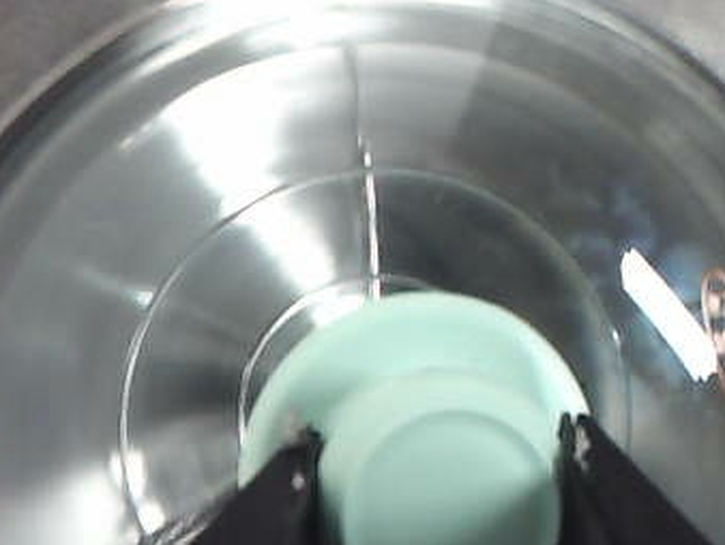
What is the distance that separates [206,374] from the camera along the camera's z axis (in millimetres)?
192

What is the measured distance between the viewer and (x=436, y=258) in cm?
18.7

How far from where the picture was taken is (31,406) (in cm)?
16.9

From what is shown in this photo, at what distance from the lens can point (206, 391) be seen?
7.59 inches

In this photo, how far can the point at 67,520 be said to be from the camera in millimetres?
174

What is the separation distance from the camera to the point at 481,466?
106 millimetres

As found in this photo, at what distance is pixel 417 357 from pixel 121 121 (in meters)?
0.068

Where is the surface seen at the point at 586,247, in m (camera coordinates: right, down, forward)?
(0.040, -0.004, 0.172)

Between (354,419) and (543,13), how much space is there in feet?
0.266

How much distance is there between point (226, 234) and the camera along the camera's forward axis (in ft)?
0.593

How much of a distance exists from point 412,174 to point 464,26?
1.26 inches

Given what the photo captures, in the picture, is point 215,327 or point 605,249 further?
point 215,327

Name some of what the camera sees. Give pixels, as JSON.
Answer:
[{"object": "glass lid", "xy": [168, 245]}]

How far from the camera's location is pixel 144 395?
0.610 ft

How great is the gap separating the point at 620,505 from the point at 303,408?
41mm

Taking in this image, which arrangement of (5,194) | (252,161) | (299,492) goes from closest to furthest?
(299,492), (5,194), (252,161)

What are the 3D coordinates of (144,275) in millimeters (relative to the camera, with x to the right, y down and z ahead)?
(-38, 0, 177)

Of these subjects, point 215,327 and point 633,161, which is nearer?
point 633,161
